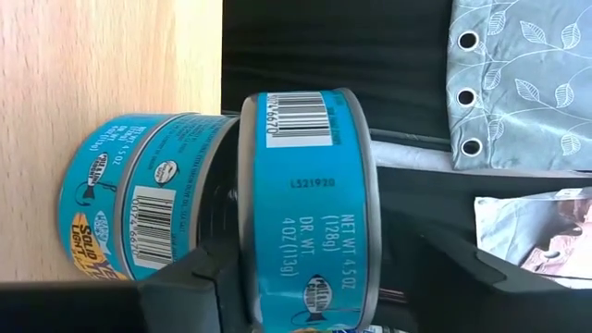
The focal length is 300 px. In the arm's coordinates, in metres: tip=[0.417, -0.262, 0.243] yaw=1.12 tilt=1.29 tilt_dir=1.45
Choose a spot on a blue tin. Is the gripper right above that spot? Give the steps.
Blue tin: at (93, 180)
Where the gripper would land: (117, 203)
Offset right in the image ~ -0.025 m
Offset up in the image ~ 0.013 m
Image right, in the arm's axes = (cos(yaw), sin(yaw)) = (cos(1.12), sin(1.12)) = (0.436, 0.900)
Image up, in the arm's axes = (-sin(yaw), cos(yaw)) = (-0.900, 0.436)
Move = offset right * image right + offset up * image up = -0.025 * (0.436, 0.900) + 0.013 * (-0.900, 0.436) = (-0.023, -0.017) m
Goal = tip + move = (0.417, -0.262) + (-0.023, -0.017) = (0.394, -0.279) m
Length of the move = sqrt((-0.023)**2 + (-0.017)**2) = 0.029 m
Lined up (within 0.02 m)? 0.029 >= 0.02, so no
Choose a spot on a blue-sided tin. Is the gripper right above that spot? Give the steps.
Blue-sided tin: at (309, 206)
Where the gripper would land: (117, 203)
Offset right in the image ~ -0.028 m (as if seen from straight overhead; perspective puts the point's pixel right of the landing spot)
Offset up in the image ~ 0.009 m
Image right, in the arm's axes = (cos(yaw), sin(yaw)) = (cos(1.12), sin(1.12)) = (0.436, 0.900)
Image up, in the arm's axes = (-sin(yaw), cos(yaw)) = (-0.900, 0.436)
Move = offset right * image right + offset up * image up = -0.028 * (0.436, 0.900) + 0.009 * (-0.900, 0.436) = (-0.020, -0.021) m
Goal = tip + move = (0.417, -0.262) + (-0.020, -0.021) = (0.397, -0.283) m
Length of the move = sqrt((-0.020)**2 + (-0.021)**2) = 0.029 m
Lined up (within 0.02 m)? 0.029 >= 0.02, so no
